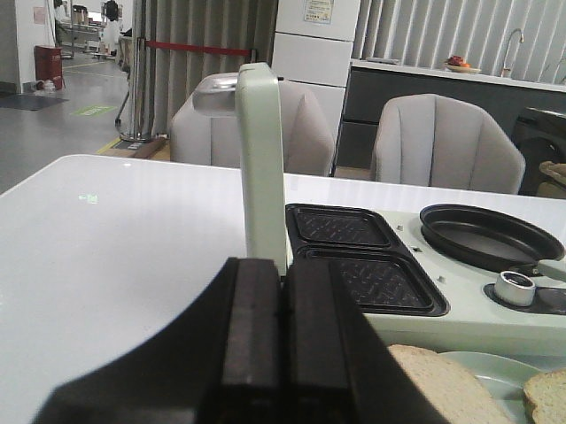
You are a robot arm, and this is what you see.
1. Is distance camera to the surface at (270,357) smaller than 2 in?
no
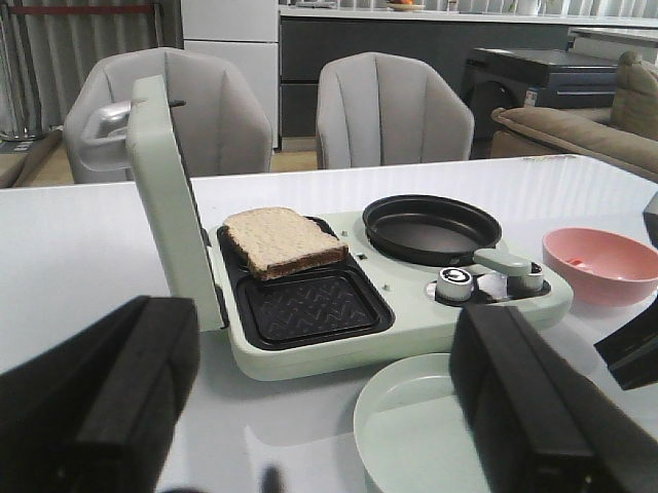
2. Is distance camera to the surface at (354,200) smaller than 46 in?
yes
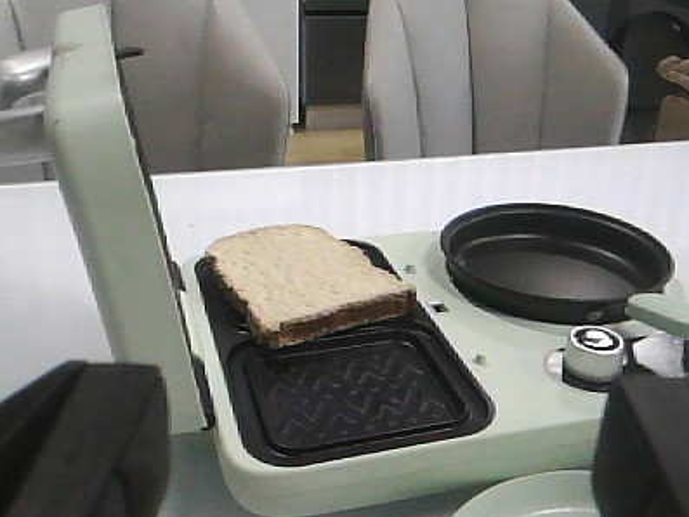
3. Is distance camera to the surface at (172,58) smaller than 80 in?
yes
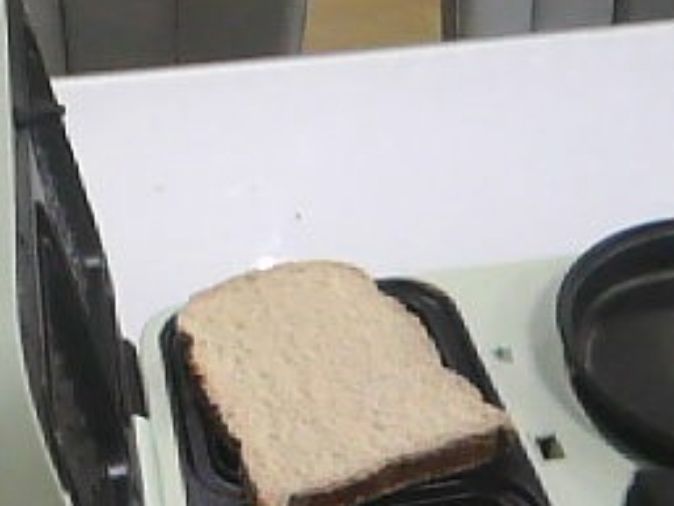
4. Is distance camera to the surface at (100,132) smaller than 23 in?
no
